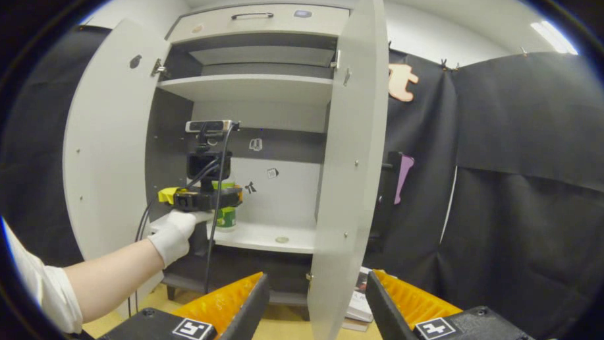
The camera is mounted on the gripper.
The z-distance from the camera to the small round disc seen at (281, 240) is 51.3cm.
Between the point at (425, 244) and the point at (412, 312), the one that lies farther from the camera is the point at (425, 244).
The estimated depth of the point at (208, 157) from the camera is 34.4cm.
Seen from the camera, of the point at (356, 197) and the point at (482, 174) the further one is the point at (482, 174).
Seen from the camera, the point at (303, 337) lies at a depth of 44.3cm.
